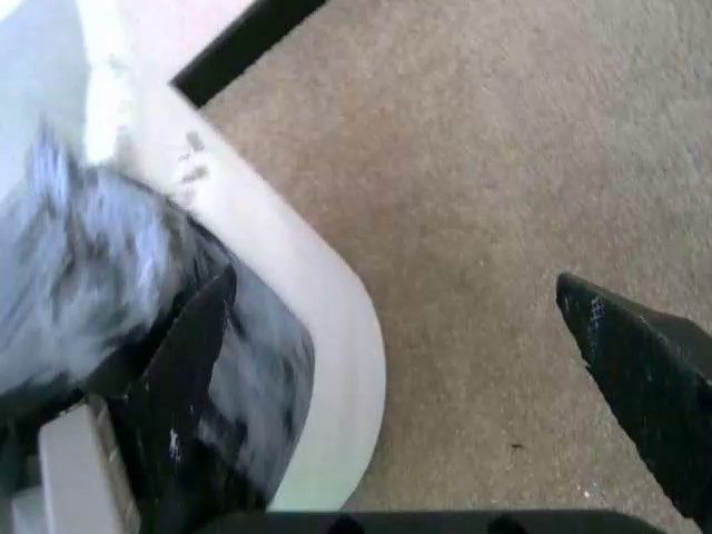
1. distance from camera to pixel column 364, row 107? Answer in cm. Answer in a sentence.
Looking through the camera, pixel column 364, row 107 is about 39.6 centimeters away.
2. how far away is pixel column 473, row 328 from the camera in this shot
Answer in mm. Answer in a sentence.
From where the picture was taken, pixel column 473, row 328 is about 293 millimeters away.
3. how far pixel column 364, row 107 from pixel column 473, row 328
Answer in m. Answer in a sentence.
Going straight from pixel column 364, row 107 to pixel column 473, row 328 covers 0.216 meters.
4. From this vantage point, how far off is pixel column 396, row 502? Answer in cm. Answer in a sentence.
The camera sees pixel column 396, row 502 at a depth of 29.5 centimeters.
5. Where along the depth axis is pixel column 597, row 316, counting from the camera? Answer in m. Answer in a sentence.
From the viewpoint of this photo, pixel column 597, row 316 is 0.098 meters away.
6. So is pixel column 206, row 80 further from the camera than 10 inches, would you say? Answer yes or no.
Yes
